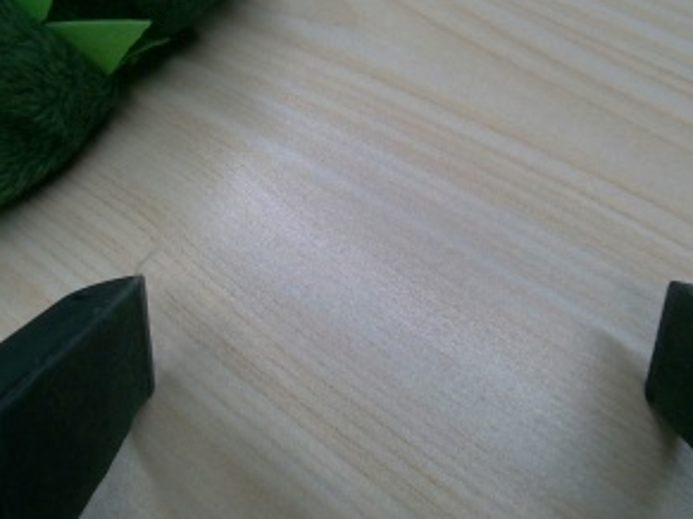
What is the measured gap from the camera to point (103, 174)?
0.119m

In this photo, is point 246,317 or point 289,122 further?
point 289,122

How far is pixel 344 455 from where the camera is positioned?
0.092 m

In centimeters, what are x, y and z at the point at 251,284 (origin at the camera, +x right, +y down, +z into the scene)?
(-2.0, 0.5, 10.7)

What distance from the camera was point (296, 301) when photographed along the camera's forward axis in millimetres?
105

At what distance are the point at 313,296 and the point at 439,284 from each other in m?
0.026

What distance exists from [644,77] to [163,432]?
14.1 cm

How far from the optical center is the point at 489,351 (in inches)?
3.95

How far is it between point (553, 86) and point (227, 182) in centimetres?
8.5

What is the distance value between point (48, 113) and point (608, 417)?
0.128m

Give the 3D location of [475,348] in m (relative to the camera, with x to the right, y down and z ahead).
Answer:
(0.025, 0.017, 0.101)

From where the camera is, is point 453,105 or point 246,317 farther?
point 453,105

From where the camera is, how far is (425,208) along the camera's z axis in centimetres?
11.5

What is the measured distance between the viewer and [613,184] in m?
0.118

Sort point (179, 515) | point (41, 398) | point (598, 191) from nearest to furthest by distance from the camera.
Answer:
point (41, 398), point (179, 515), point (598, 191)

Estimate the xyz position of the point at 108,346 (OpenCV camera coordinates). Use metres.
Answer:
(-0.032, 0.012, 0.070)

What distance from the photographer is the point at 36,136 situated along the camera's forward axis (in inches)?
4.34

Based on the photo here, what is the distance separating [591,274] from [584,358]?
0.018 meters

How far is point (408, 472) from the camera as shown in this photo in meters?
0.090

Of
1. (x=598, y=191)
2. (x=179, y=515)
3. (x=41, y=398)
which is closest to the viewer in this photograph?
(x=41, y=398)

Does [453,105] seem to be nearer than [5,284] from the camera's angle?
No

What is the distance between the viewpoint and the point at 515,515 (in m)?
0.087

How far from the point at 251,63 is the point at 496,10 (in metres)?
0.070
